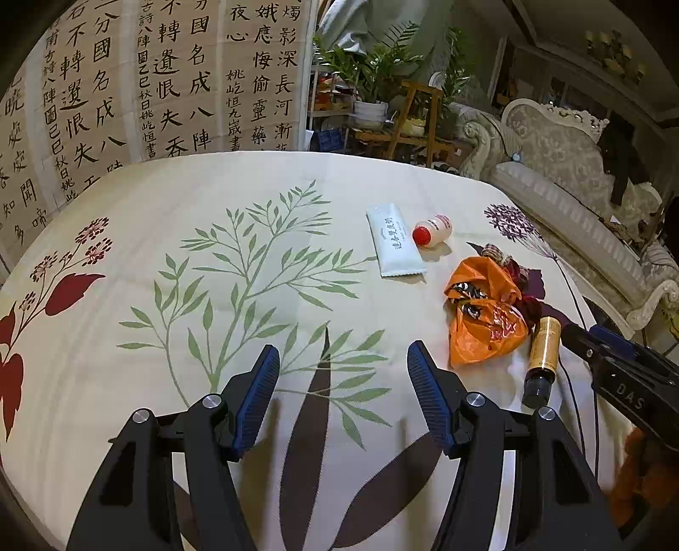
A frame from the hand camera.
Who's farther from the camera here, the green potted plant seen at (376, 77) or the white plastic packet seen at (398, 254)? I'd go with the green potted plant.
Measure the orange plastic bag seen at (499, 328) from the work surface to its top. It stands 4.6 cm high.
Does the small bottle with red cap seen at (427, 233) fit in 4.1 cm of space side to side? yes
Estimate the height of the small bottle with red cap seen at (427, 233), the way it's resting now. I'd say 2.4 cm.
